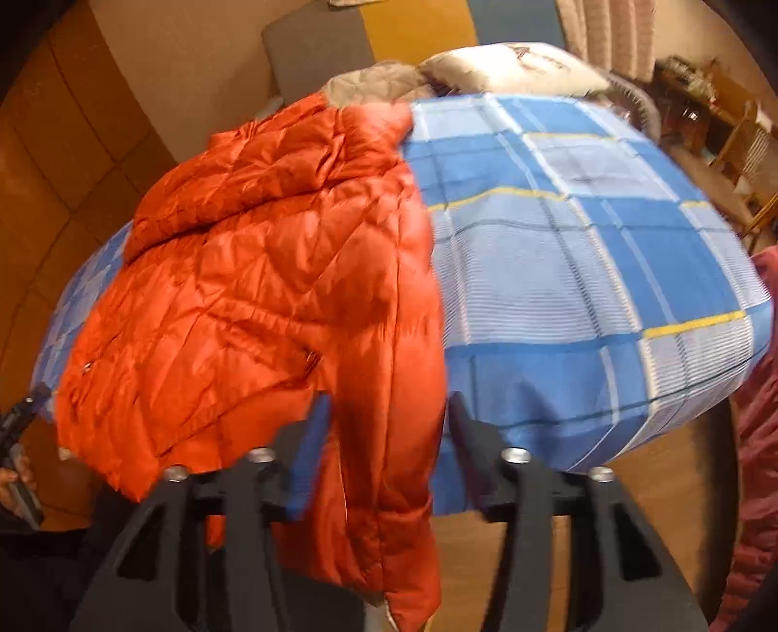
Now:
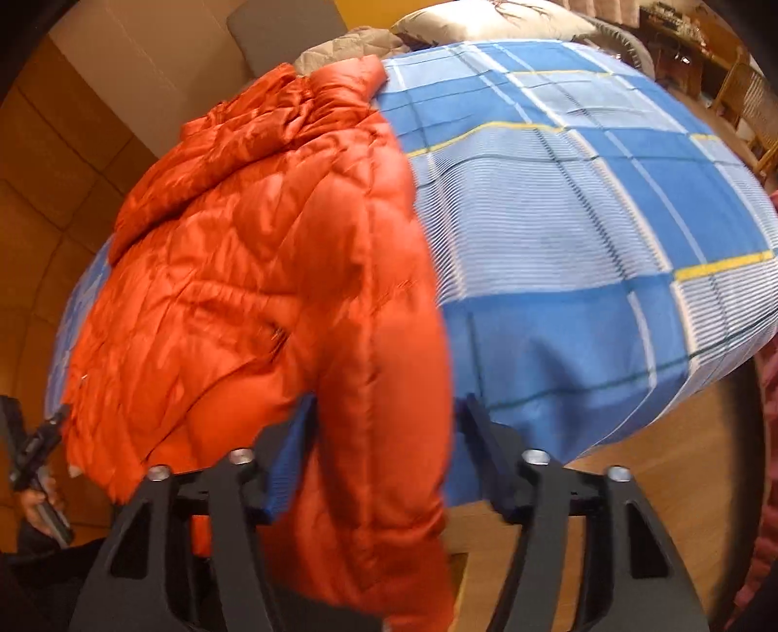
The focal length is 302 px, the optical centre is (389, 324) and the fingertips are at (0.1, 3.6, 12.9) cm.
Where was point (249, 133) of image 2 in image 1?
[284, 169]
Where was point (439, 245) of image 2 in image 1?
[450, 296]
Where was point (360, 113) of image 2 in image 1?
[389, 161]
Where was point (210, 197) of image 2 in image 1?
[242, 220]
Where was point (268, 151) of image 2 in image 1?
[302, 189]
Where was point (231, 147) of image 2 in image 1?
[266, 179]
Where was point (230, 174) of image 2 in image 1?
[263, 202]
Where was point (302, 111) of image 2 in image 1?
[334, 147]
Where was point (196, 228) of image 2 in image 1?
[228, 249]
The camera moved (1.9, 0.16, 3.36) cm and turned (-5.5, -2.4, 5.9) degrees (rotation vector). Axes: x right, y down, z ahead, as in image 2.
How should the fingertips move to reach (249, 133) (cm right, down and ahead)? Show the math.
In image 1: (284, 169)
Lens distortion: too large to triangulate
Depth ≈ 20.9 cm
Right of the camera ≈ -12.5 cm
Down from the camera ≈ -17.2 cm
Offset = (right, down, depth) - fingertips = (-12.5, -17.2, 20.9) - (0.1, 3.6, 12.9) = (-12.6, -20.8, 8.0) cm
Would closing now pinch that exact spot? no
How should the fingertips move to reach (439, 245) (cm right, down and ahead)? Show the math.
In image 1: (450, 296)
Lens distortion: small
Without the rotation = (450, 296) rotated by (5.5, 2.4, -5.9) degrees = (459, 259)
Parallax in x = 459 - 439 = 20 px
Pixels from centre = 459 - 389 = 70 px
Depth = (focal length · move right - pixels from centre · move ahead) / parallax = (302 · 1.9 - 70 · 3.36) / 20 = (573.8 - 235.2) / 20 = 338.6 / 20 = 16.9 cm
Right of the camera ≈ 2.9 cm
Down from the camera ≈ -4.6 cm
Offset = (right, down, depth) - fingertips = (2.9, -4.6, 16.9) - (0.1, 3.6, 12.9) = (2.8, -8.2, 4.0) cm
Would closing now pinch that exact spot? no
